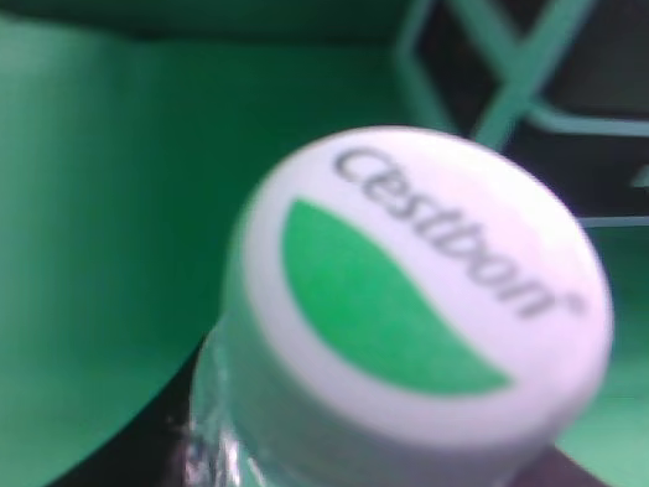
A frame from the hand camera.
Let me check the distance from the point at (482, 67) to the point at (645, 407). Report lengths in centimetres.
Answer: approx 25 cm
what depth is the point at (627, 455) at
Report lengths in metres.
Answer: The depth is 0.36 m.
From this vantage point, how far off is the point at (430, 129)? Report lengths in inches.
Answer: Close to 20 in.
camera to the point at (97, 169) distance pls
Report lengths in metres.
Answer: Approximately 0.41 m.
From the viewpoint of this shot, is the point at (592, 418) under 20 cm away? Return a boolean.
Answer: false
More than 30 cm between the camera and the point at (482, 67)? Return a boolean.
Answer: true
